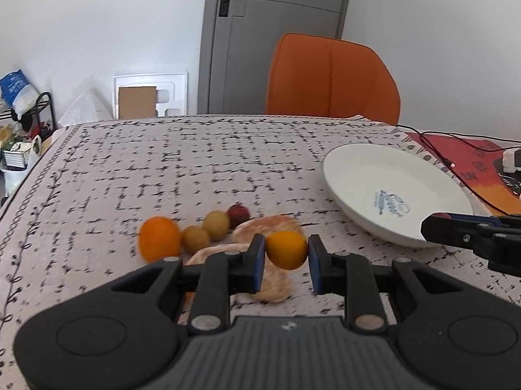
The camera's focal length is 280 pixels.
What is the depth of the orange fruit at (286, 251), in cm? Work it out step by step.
Real size ≈ 2.1 cm
Endpoints: (286, 230), (286, 270)
Apparent size = 270 − 230 = 40 px
Depth = focal length × real size / apparent size = 280 × 2.1 / 40 = 14.7 cm
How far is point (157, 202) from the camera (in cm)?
27.7
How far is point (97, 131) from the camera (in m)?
0.39
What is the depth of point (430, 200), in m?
0.35
